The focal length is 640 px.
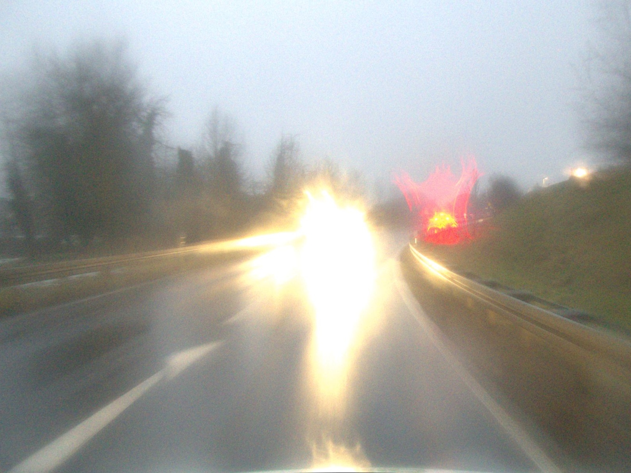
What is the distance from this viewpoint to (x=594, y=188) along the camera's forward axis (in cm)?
2301

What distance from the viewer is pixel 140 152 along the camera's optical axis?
24064mm

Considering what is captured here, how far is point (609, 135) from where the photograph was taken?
29.8 meters

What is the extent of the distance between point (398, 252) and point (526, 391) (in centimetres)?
1767

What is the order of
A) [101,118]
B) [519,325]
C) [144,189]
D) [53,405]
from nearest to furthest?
[53,405] → [519,325] → [101,118] → [144,189]

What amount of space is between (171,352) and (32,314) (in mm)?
4617

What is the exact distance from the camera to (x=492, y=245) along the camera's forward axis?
29366 millimetres

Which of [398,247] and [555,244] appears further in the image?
[398,247]

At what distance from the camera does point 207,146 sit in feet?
124

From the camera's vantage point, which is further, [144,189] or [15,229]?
[144,189]

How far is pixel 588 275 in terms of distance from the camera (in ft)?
47.9

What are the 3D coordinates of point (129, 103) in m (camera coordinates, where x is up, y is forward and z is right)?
(4.64, 23.60, -6.78)

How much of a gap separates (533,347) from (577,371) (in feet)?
5.09

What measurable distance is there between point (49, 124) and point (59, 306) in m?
31.5

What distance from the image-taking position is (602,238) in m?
16.6

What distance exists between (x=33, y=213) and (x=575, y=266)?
37.4 m

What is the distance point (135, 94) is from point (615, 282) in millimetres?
17558

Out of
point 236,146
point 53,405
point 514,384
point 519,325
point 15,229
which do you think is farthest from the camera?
point 15,229

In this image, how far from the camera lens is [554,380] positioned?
22.8 feet

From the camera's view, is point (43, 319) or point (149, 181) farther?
point (149, 181)

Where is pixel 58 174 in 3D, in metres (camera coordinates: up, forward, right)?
(3.71, 40.42, -15.97)

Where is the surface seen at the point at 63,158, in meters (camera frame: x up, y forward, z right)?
(4.69, 40.65, -15.81)

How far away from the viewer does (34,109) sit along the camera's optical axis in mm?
39738
